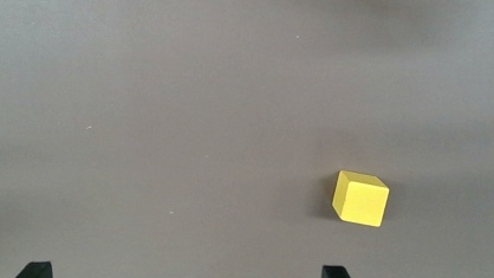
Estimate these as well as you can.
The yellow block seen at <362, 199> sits 16.3 inches from the gripper's fingertips.
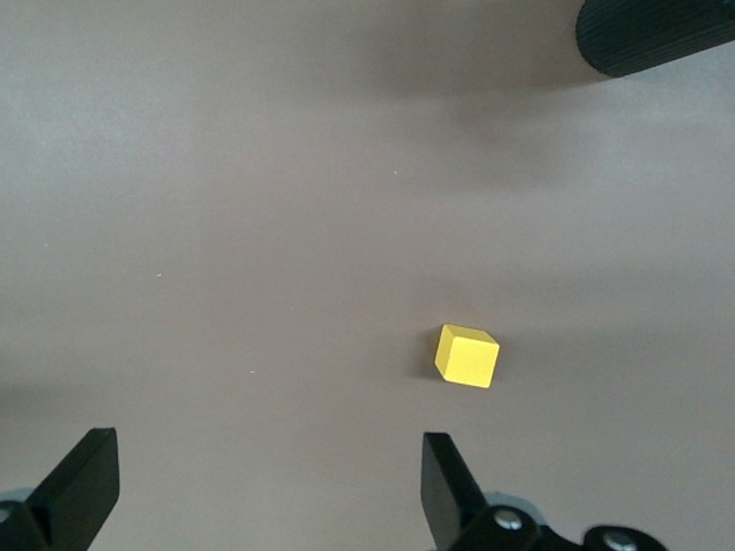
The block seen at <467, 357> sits 16.2 inches from the gripper's fingertips.
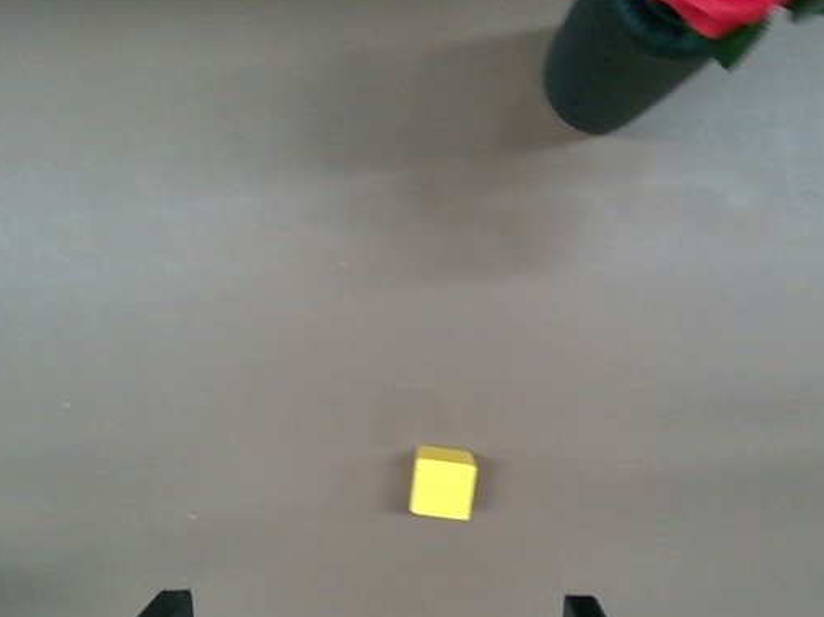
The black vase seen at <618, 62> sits 14.5 inches from the gripper's fingertips.
